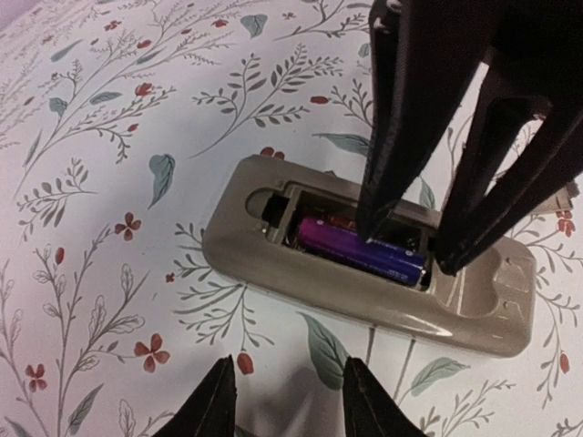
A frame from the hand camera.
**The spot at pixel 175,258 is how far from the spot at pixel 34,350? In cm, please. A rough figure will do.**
8 cm

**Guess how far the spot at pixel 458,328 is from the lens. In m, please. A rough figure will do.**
0.09 m

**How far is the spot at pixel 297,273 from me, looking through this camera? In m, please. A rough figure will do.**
0.10 m

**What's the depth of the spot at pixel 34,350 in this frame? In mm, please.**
96 mm

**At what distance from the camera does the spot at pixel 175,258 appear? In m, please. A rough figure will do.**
0.12 m

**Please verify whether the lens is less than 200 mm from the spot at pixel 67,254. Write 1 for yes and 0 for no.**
1

